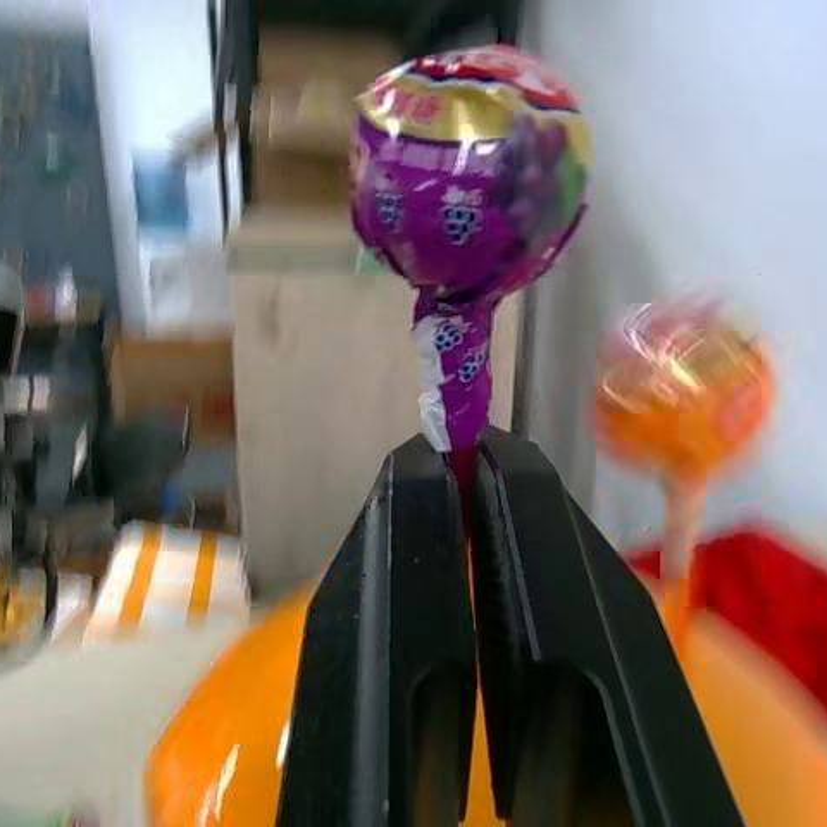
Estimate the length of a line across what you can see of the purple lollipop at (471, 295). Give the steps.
Real size ≈ 5.5 cm
Opposite edges: (471, 47), (471, 478)
Apparent size = 478 − 47 = 431 px
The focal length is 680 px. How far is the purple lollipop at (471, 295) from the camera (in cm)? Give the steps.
Distance = focal length × real size / apparent size = 680 × 5.5 / 431 = 8.7 cm
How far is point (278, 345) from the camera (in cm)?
95.2
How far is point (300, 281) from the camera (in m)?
0.93
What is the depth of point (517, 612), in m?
0.06
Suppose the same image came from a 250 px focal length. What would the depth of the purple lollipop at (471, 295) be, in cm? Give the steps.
Distance = focal length × real size / apparent size = 250 × 5.5 / 431 = 3.2 cm
